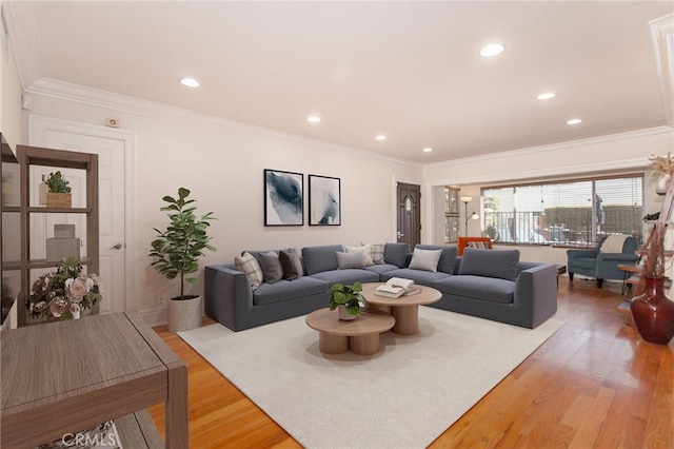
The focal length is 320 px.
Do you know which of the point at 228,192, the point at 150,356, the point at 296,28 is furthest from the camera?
the point at 228,192

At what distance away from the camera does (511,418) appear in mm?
1934

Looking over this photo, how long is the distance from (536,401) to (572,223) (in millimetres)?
6382

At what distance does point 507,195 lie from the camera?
8172 mm

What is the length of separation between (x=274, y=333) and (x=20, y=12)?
3.07 m

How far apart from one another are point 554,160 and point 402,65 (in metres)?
4.04

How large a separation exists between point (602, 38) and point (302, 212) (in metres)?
3.83

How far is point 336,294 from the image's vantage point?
111 inches

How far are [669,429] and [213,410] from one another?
2.69 meters

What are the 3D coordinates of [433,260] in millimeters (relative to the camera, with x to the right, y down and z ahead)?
(1435, 541, 4777)

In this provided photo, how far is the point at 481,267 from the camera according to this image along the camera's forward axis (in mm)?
4328

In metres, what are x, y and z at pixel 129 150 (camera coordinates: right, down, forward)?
(-2.24, -0.80, 3.46)

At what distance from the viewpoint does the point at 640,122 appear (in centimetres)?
417

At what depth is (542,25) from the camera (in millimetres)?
2154

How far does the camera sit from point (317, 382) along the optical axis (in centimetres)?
235

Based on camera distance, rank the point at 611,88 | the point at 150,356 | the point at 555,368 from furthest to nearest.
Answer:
1. the point at 611,88
2. the point at 555,368
3. the point at 150,356

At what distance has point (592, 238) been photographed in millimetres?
6793

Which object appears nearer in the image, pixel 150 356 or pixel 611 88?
pixel 150 356

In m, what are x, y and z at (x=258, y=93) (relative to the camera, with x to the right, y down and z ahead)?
(-0.80, -1.33, 3.26)

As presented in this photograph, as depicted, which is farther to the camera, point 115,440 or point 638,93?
point 638,93

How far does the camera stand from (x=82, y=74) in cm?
287

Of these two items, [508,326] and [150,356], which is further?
[508,326]

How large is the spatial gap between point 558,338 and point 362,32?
133 inches
